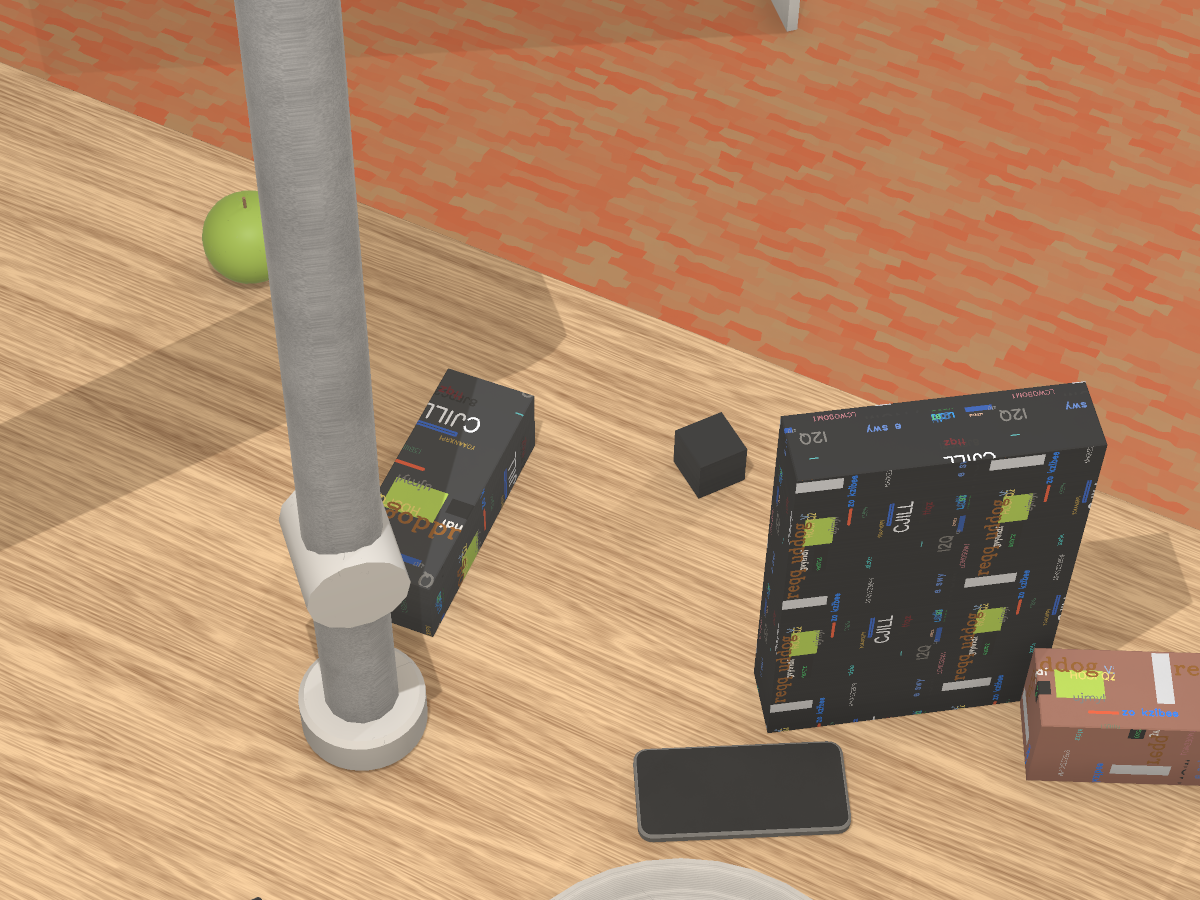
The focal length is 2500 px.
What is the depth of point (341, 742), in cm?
165.1
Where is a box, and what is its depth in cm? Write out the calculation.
Pixel: (453, 487)
Opposite edges: (389, 470), (492, 525)
Size in pixels = √((492 − 389)² + (525 − 470)²) = 117 px
Real size ≈ 8.6 cm
Depth = focal length × real size / size in pixels = 2500 × 8.6 / 117 = 183.8 cm
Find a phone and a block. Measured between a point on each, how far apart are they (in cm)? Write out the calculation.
Phone: pixel (741, 791), depth ≈ 165.9 cm
Block: pixel (710, 455), depth ≈ 179.3 cm
Offset in the image plane ≈ 22.3 cm
Depth offset = 179.3 − 165.9 = 13.4 cm
Total distance = √(offset in the image plane² + depth offset²) = √(22.3² + 13.4²) = 26.0 cm
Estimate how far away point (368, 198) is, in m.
3.02
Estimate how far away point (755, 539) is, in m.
1.80
